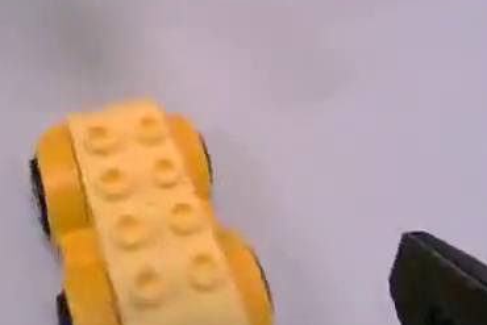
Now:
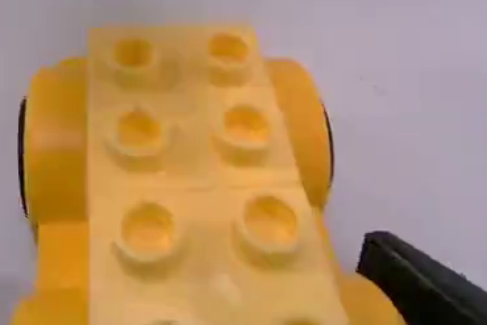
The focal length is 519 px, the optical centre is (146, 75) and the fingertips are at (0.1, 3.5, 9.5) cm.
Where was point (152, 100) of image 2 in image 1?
[116, 161]
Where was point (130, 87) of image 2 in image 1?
[103, 154]
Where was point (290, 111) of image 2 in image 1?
[182, 148]
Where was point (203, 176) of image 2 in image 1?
[149, 198]
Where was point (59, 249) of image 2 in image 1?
[79, 245]
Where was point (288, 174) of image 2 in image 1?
[189, 188]
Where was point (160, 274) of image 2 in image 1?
[138, 247]
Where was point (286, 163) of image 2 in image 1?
[186, 183]
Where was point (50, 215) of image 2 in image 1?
[68, 227]
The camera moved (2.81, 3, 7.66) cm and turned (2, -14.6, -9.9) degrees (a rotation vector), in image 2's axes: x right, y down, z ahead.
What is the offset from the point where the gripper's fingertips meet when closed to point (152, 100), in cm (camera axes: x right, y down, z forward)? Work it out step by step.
Same point in image 1: (116, 161)
Lens distortion: small
Without the rotation = (116, 161) rotated by (-2, 14.6, 9.9) degrees = (233, 186)
Parallax in y = 186 - 100 = 86 px
Pixels from centre = 186 - 75 = 111 px
Depth = (focal length * move down - pixels from centre * move ahead) / parallax = (519 * 3 - 111 * 7.66) / 86 = (1557 - 850.26) / 86 = 706.74 / 86 = 8.2 cm
Right of the camera = (x - centre x) * depth / focal length = (152 - 146) * 8.2 / 519 = 0.1 cm
Down from the camera = (y - centre y) * depth / focal length = (100 - 75) * 8.2 / 519 = 0.4 cm
Offset = (right, down, depth) - fingertips = (0.1, 0.4, 8.2) - (0.1, 3.5, 9.5) = (0.0, -3.1, -1.3) cm
Would the fingertips close on that exact spot? no
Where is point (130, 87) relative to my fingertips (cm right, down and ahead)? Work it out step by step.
Same point in image 1: (103, 154)
Lens distortion: small
Without the rotation = (103, 154) rotated by (-2, 14.6, 9.9) degrees = (221, 176)
Parallax in x = 221 - 130 = 91 px
Pixels from centre = 221 - 146 = 75 px
Depth = (focal length * move right - pixels from centre * move ahead) / parallax = (519 * 2.81 - 75 * 7.66) / 91 = (1458.39 - 574.5) / 91 = 883.89 / 91 = 9.7 cm
Right of the camera = (x - centre x) * depth / focal length = (130 - 146) * 9.7 / 519 = -0.3 cm
Down from the camera = (y - centre y) * depth / focal length = (87 - 75) * 9.7 / 519 = 0.2 cm
Offset = (right, down, depth) - fingertips = (-0.3, 0.2, 9.7) - (0.1, 3.5, 9.5) = (-0.4, -3.3, 0.2) cm
Would the fingertips close on that exact spot? no
